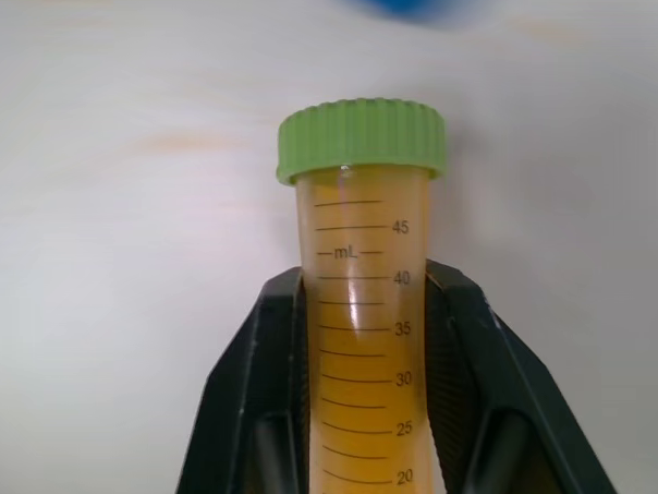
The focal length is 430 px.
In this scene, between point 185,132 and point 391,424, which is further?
point 185,132

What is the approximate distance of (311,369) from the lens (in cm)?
8.6

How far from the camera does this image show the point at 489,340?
6.8cm

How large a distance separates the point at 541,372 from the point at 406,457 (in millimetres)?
34

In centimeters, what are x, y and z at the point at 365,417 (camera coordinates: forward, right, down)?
(8.2, 0.7, 3.2)

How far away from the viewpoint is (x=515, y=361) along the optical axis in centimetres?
6.4

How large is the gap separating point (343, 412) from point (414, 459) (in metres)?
0.02

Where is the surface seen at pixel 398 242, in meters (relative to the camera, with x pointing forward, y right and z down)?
(0.081, 0.013, -0.001)

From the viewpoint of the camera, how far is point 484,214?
0.11 meters

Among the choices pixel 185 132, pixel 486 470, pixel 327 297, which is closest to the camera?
pixel 486 470

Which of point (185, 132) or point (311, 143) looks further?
point (185, 132)

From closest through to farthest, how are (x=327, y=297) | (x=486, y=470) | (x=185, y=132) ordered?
(x=486, y=470) → (x=327, y=297) → (x=185, y=132)

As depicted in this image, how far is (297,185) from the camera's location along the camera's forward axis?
8.8cm

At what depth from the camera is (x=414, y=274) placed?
8.3cm

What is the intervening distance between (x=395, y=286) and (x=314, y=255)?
17 mm

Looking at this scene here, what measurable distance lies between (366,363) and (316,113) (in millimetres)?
47

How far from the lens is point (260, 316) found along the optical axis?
0.241 ft

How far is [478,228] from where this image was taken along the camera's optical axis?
0.361 feet

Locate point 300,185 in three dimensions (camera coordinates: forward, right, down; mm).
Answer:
(87, -6, -12)

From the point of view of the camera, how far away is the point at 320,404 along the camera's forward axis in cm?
8.5

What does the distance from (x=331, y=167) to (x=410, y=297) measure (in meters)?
0.03

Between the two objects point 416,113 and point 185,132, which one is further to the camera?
point 185,132
